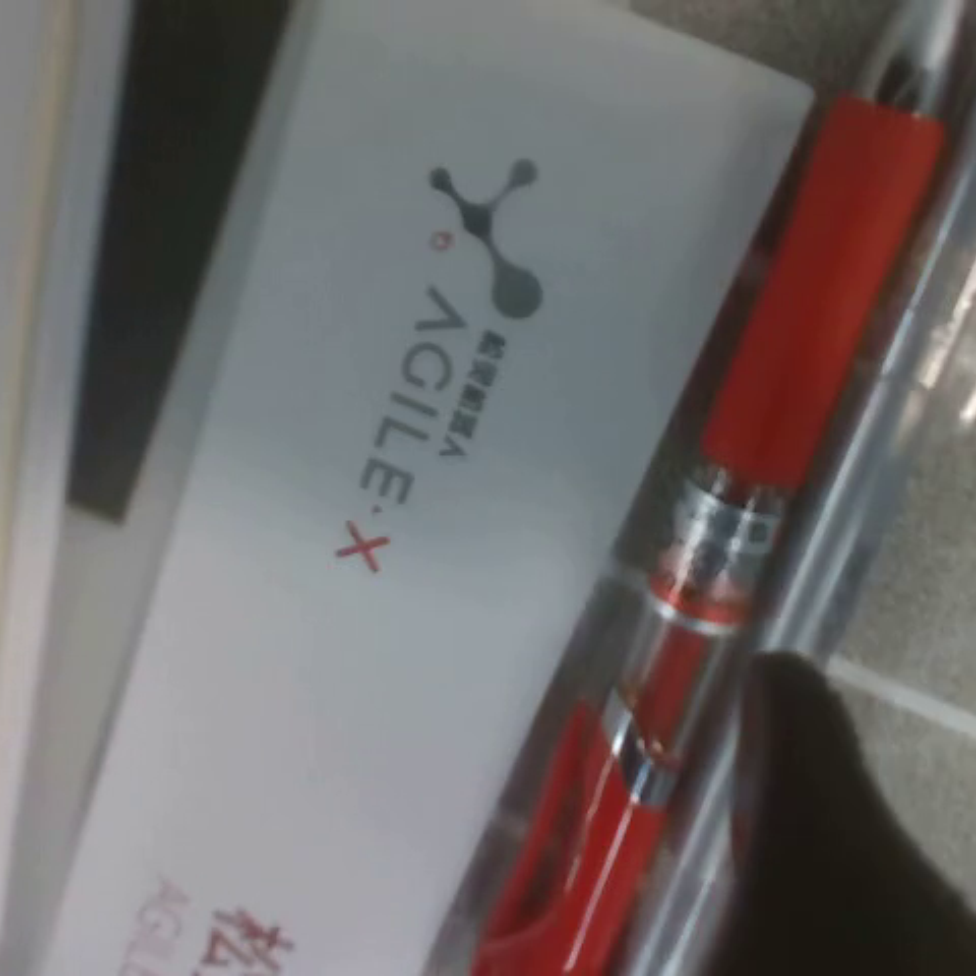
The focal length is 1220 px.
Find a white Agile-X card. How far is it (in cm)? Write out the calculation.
Position in the image: (421, 509)
Opposite edges: (187, 447), (588, 595)
Apparent size = sqrt((588 - 187)^2 + (595 - 447)^2) = 427 px
Real size: about 5.3 cm
Distance = focal length * real size / apparent size = 1220 * 5.3 / 427 = 15.1 cm
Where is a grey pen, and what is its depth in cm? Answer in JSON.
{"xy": [928, 346], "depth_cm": 13.4}
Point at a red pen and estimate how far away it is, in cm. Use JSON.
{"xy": [798, 346], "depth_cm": 13.3}
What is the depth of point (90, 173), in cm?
13.6
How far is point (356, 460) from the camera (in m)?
0.150
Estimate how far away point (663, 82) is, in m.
0.129
